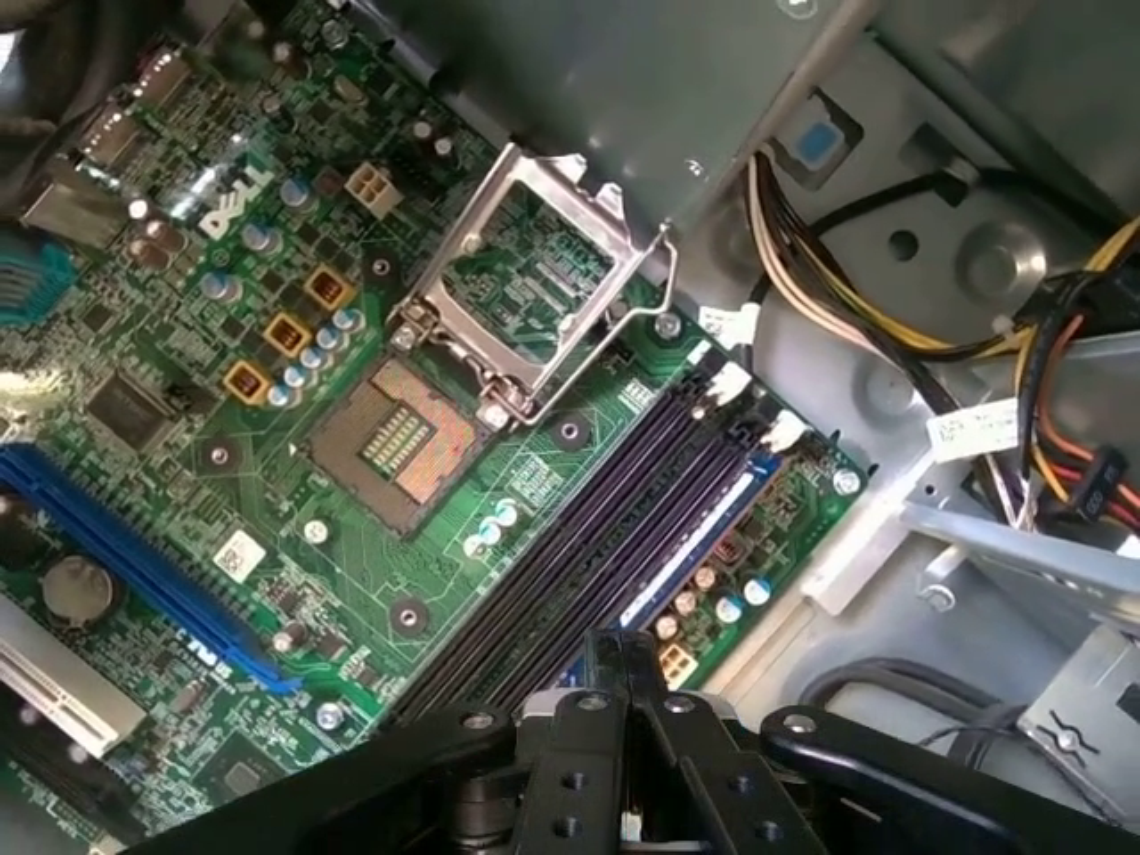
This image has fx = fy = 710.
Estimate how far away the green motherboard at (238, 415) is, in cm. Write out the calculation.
True span ≈ 15.6 cm
Edge pixels: (78, 275), (466, 614)
Span in the image = √((466 − 78)² + (614 − 275)²) = 515 px
Depth = focal length × true span / span in the image = 710 × 15.6 / 515 = 21.5 cm
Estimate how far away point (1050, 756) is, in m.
0.175
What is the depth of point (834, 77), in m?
0.222
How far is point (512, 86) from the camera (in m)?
0.185
